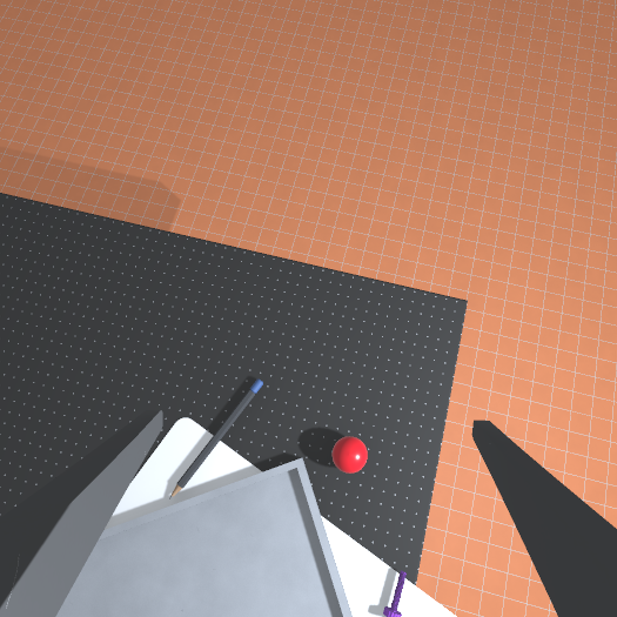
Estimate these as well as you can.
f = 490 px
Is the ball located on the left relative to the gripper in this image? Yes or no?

No

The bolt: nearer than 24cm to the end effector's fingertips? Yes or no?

No

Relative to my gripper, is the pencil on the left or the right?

Left, no doubt.

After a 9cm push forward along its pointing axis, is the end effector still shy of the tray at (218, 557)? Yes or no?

Yes

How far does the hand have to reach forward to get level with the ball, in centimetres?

Approx. 23.4cm.

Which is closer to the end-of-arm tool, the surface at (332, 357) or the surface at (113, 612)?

It would be the surface at (332, 357).

